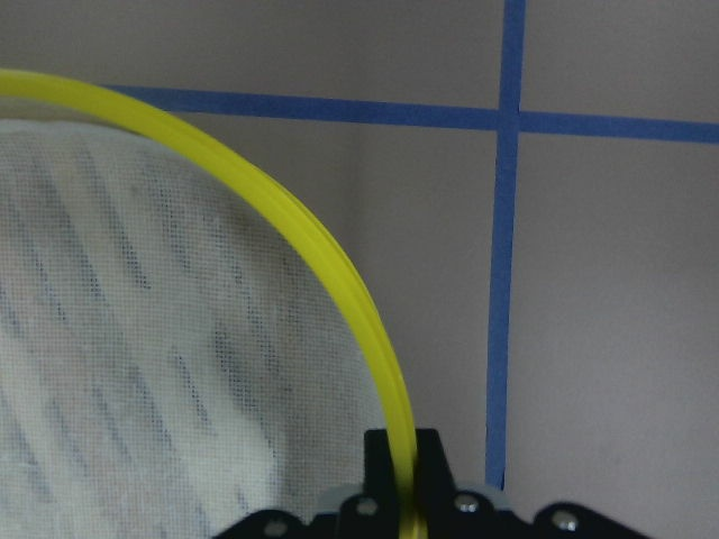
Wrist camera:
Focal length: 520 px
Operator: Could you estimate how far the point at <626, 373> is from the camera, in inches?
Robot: 9.9
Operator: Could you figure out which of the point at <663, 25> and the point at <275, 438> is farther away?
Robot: point at <663, 25>
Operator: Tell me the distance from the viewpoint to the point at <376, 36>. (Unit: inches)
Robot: 9.2
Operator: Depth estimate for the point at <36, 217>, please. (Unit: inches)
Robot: 7.1
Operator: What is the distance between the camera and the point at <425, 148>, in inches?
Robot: 9.4
